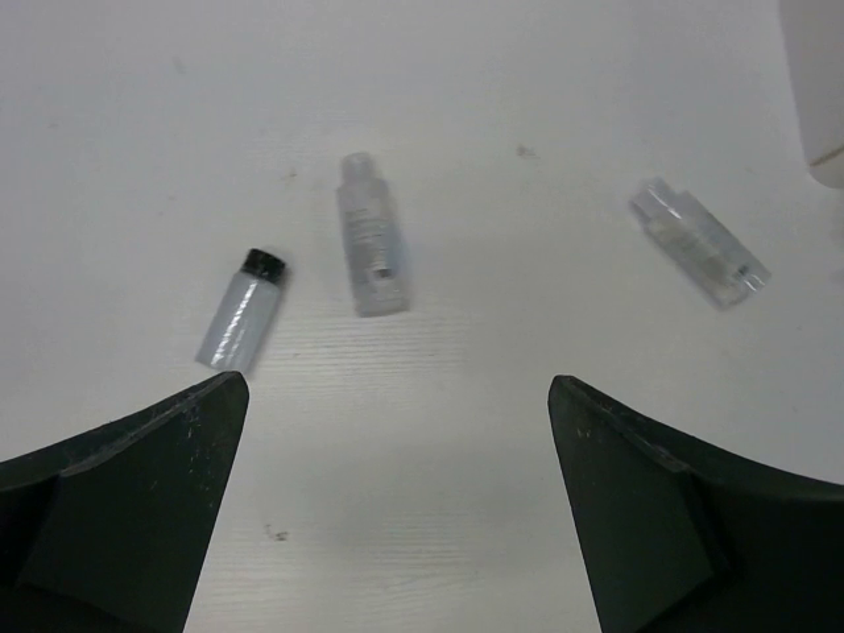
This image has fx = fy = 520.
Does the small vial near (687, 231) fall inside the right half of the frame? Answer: yes
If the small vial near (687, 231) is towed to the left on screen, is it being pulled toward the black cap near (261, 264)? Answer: yes
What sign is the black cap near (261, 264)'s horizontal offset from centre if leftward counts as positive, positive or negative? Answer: positive
